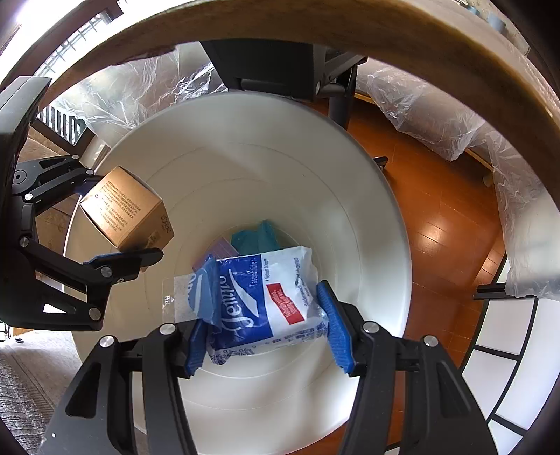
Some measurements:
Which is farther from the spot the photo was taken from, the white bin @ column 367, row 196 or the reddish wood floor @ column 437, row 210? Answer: reddish wood floor
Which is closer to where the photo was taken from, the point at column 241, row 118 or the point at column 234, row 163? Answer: point at column 241, row 118
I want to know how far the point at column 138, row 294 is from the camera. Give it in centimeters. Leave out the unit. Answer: 20.7
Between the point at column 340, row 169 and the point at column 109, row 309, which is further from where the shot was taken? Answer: point at column 109, row 309
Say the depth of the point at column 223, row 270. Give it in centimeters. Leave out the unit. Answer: 11.2
